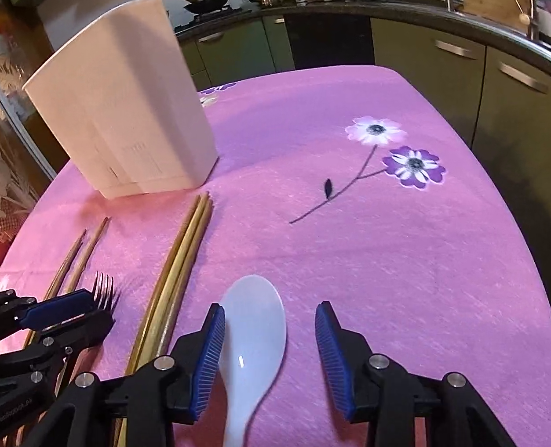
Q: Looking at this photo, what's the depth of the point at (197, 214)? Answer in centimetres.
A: Estimated at 19.0 cm.
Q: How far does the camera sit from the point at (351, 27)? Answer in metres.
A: The point at (351, 27) sits about 0.734 m away.
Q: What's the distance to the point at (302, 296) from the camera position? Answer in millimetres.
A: Its depth is about 138 mm.
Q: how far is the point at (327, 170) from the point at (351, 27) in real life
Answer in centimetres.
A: Best guess: 86.9 cm.
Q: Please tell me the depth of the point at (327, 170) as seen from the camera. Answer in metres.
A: 0.200 m.
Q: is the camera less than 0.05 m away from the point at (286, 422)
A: No
